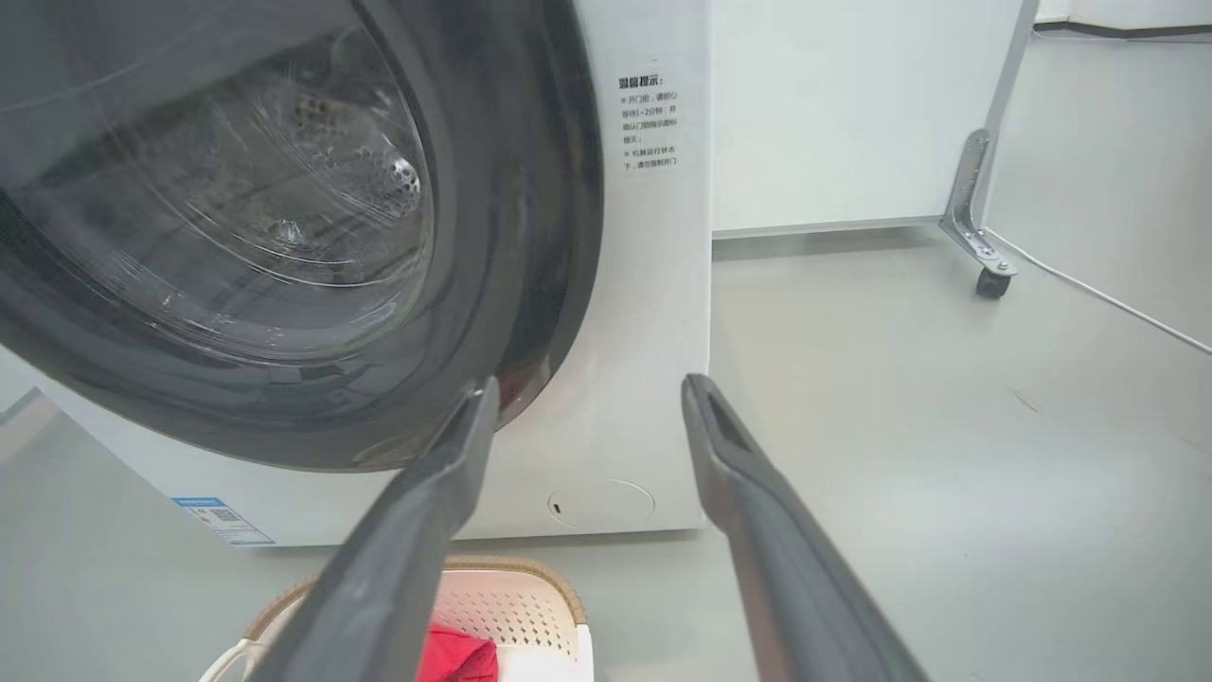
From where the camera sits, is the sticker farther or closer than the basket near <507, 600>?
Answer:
Closer
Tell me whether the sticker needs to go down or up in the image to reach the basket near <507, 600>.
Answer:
Down
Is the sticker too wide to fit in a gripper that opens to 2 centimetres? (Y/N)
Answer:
Y
